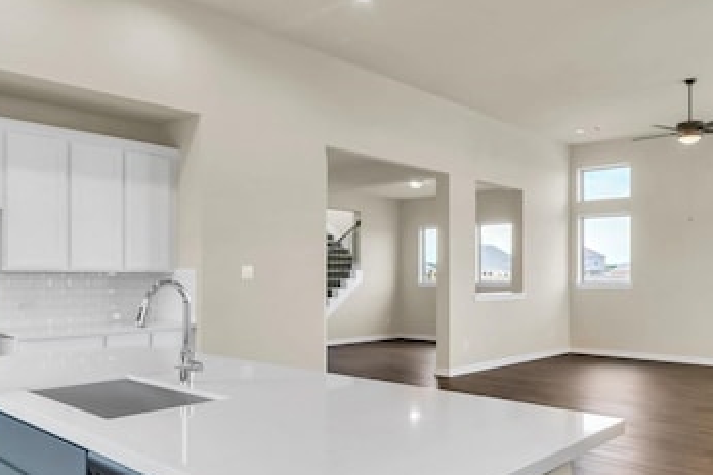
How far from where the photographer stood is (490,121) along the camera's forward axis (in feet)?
27.4

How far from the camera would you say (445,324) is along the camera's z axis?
24.7 feet

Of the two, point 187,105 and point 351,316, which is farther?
point 351,316

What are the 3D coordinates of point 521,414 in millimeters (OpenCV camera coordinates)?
(472, 508, 1726)

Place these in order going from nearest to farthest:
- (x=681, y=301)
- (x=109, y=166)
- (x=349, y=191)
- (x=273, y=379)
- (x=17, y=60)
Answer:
(x=273, y=379), (x=17, y=60), (x=109, y=166), (x=681, y=301), (x=349, y=191)

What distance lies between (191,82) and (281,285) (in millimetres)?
1884

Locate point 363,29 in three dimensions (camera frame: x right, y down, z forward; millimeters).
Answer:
(69, -1793, 5525)

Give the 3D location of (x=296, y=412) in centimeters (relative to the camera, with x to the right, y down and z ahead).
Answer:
(-17, 51, 177)

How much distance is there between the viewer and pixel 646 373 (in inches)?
305

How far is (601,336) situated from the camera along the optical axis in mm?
9534

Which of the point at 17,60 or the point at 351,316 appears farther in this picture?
the point at 351,316

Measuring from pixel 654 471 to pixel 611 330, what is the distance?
5.97m

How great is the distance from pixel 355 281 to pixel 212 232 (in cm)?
618

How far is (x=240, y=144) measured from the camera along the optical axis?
538cm

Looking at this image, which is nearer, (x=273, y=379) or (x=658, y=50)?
(x=273, y=379)

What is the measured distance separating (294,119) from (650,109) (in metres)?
4.77

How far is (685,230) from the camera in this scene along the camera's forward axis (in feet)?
28.8

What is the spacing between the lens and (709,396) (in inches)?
247

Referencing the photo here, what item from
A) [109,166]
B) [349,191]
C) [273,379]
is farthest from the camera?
[349,191]

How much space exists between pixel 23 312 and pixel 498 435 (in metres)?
4.30

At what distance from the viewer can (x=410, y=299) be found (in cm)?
1246

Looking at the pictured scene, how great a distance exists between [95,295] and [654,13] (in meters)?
5.09

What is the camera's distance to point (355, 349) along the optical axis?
1065cm
